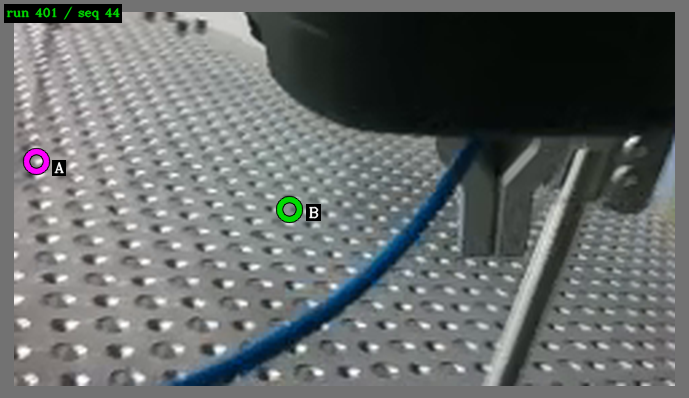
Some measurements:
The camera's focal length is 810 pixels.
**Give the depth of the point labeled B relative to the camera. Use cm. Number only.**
39.4

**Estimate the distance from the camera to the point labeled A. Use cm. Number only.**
37.0

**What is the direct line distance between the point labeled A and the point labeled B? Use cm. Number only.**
11.0

